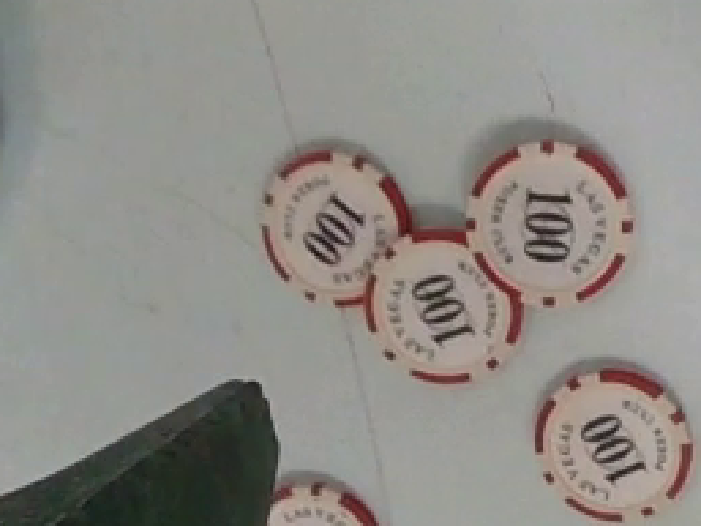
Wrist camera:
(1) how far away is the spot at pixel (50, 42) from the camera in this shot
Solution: 0.329 meters
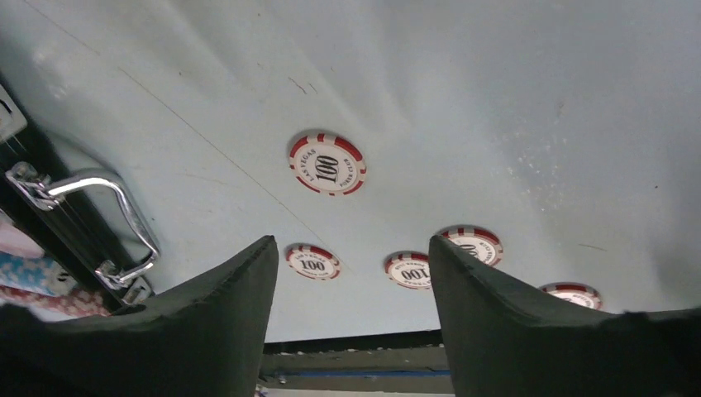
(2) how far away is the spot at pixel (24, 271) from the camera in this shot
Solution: 0.284 meters
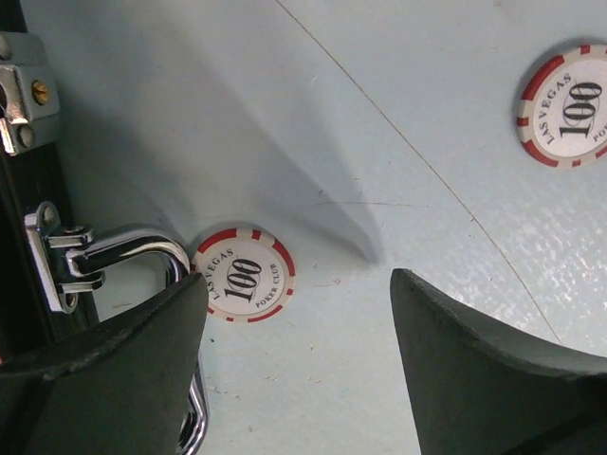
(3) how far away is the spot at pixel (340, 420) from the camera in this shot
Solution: 0.190 meters
